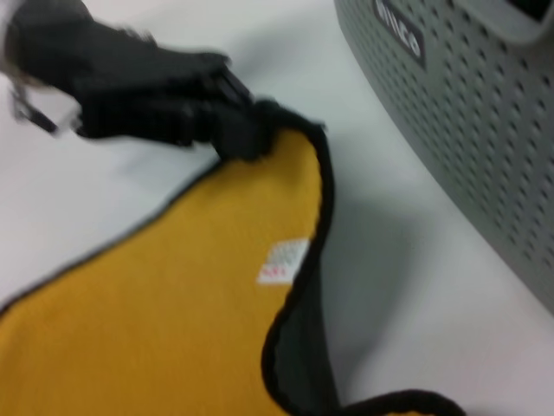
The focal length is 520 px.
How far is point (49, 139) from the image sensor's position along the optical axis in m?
0.42

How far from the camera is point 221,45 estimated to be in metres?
0.42

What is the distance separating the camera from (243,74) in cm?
39.7
